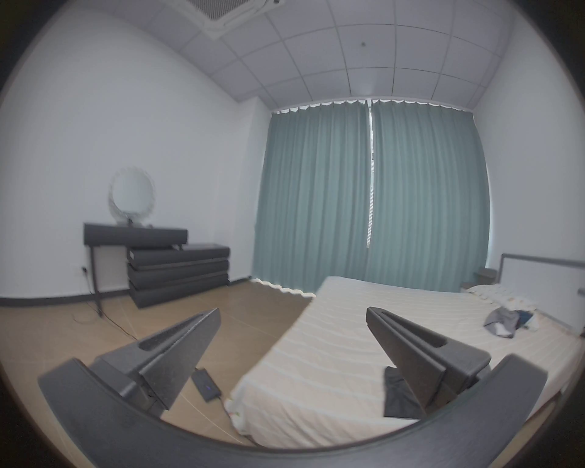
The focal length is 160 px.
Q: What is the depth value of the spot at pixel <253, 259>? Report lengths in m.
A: Close to 2.494 m.
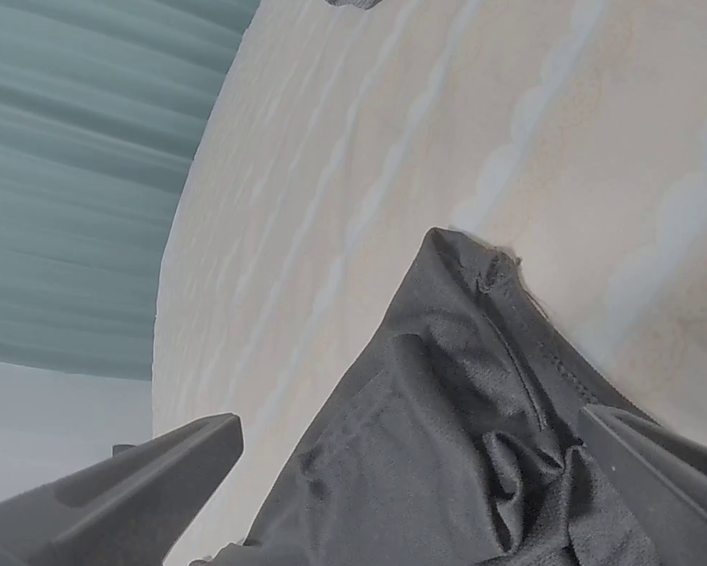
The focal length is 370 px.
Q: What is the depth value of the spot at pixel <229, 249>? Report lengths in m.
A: Close to 0.502 m.
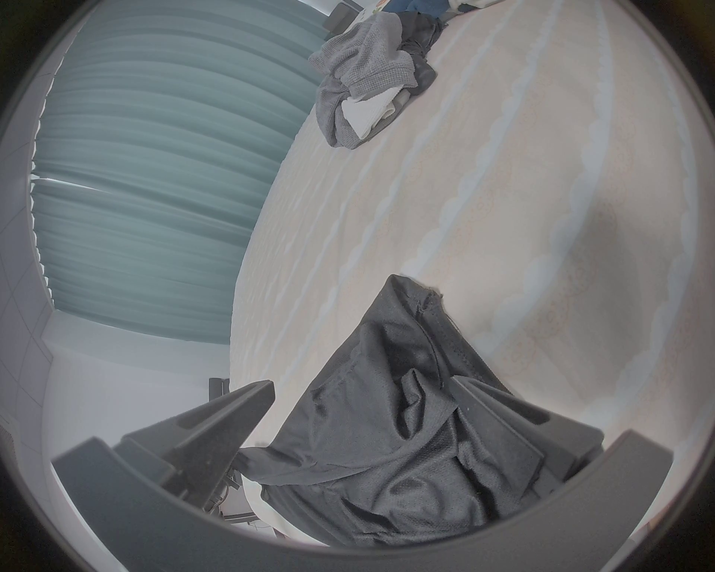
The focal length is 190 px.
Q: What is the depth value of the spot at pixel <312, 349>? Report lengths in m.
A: Close to 0.246 m.
